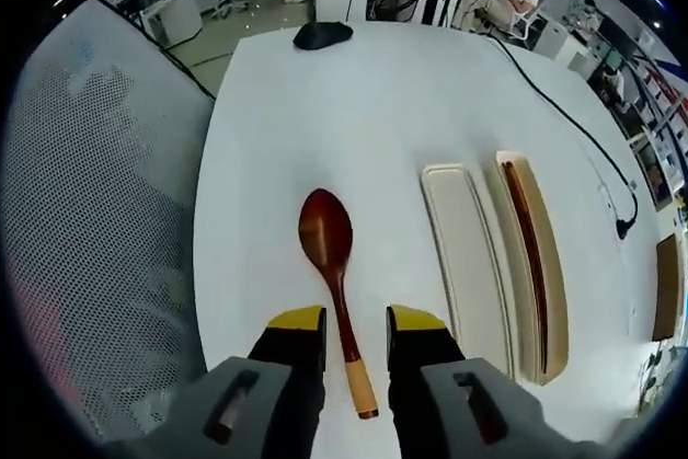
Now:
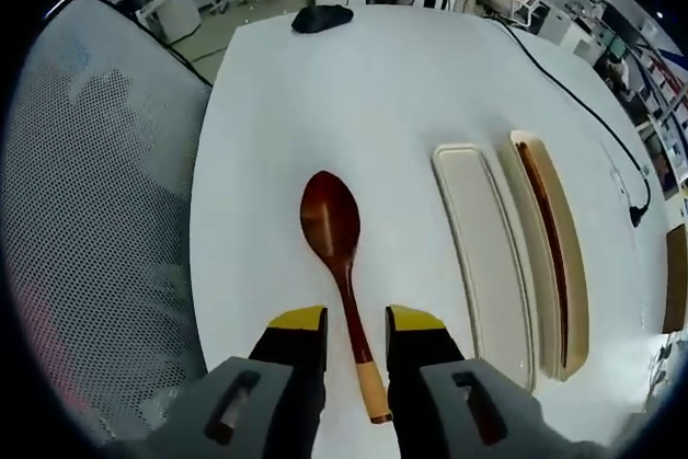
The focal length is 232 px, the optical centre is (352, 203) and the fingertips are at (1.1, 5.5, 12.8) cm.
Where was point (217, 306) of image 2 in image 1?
[218, 309]
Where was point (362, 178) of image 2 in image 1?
[355, 194]
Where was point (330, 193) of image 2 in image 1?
[325, 208]
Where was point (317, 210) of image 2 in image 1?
[313, 223]
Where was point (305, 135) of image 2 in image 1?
[303, 152]
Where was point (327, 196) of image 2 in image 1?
[322, 211]
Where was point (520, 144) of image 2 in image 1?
[507, 163]
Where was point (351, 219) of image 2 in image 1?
[343, 231]
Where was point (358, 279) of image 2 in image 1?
[349, 287]
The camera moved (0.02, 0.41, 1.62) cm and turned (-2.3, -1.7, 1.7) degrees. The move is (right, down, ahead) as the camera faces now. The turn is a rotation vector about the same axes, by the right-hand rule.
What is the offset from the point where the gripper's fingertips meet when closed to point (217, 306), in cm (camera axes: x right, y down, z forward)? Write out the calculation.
Match in image 1: (218, 309)
Lens distortion: large, but it mostly cancels out here
Corrected for the turn = (218, 309) rotated by (2.3, 1.7, -1.7) degrees = (232, 300)
Parallax in x = 232 - 217 = 15 px
Pixels from centre = 232 - 352 = -120 px
Depth = (focal length * move right - pixels from centre * move ahead) / parallax = (232 * 0.02 - (-120) * 1.62) / 15 = (4.64 - (-194.4)) / 15 = 199.04 / 15 = 13.3 cm
Right of the camera: about -9.6 cm
Down from the camera: about 7.4 cm
Offset = (right, down, depth) - fingertips = (-9.6, 7.4, 13.3) - (1.1, 5.5, 12.8) = (-10.7, 1.9, 0.5) cm
Between the fingers? no
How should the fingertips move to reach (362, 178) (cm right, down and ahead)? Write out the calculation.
Match in image 1: (355, 194)
Lens distortion: small
Corrected for the turn = (355, 194) rotated by (2.3, 1.7, -1.7) degrees = (361, 184)
Parallax in y = 184 - 178 = 6 px, too small to triangulate
Estimated depth: about 17.9 cm
Right of the camera = (x - centre x) * depth / focal length = (362 - 352) * 17.9 / 232 = 0.8 cm
Down from the camera = (y - centre y) * depth / focal length = (178 - 203) * 17.9 / 232 = -1.9 cm
Offset = (right, down, depth) - fingertips = (0.8, -1.9, 17.9) - (1.1, 5.5, 12.8) = (-0.3, -7.4, 5.1) cm
Between the fingers? no
